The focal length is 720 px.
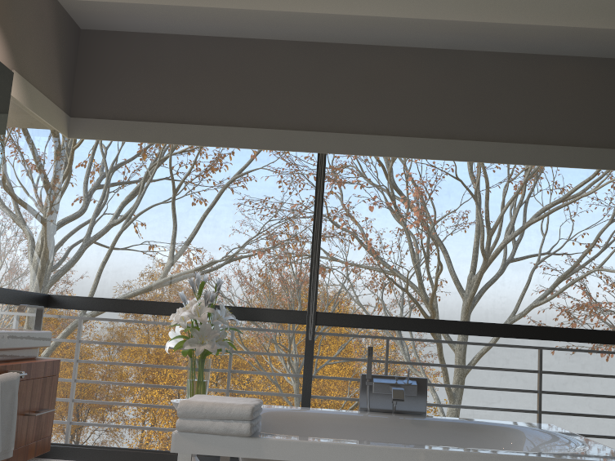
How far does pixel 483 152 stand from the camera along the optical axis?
5016 mm

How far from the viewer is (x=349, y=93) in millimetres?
5115

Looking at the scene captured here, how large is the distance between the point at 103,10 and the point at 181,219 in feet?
8.92

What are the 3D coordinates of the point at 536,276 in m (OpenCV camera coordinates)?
(2.12, 0.42, 6.70)

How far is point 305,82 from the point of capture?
5.13 metres

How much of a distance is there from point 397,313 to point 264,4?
133 inches

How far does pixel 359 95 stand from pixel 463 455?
2878mm

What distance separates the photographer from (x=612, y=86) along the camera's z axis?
5.07m

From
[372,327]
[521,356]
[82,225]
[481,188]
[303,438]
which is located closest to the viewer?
[303,438]

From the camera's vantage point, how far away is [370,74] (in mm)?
5128

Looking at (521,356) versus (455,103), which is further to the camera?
(521,356)

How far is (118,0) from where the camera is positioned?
13.9 feet

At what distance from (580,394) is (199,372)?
17.2 ft

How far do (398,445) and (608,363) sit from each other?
429cm

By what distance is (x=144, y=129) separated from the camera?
5105mm

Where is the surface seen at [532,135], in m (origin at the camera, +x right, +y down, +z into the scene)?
(1.57, -0.66, 5.04)

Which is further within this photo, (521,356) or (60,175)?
(60,175)

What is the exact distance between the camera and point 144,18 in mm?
4975

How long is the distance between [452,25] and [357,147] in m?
1.02

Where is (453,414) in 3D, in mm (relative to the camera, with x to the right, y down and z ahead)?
(3433, 4330, 17032)

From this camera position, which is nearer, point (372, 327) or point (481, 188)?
point (372, 327)

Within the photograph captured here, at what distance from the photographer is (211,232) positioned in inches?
279

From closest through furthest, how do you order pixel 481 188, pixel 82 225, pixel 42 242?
pixel 481 188 → pixel 42 242 → pixel 82 225
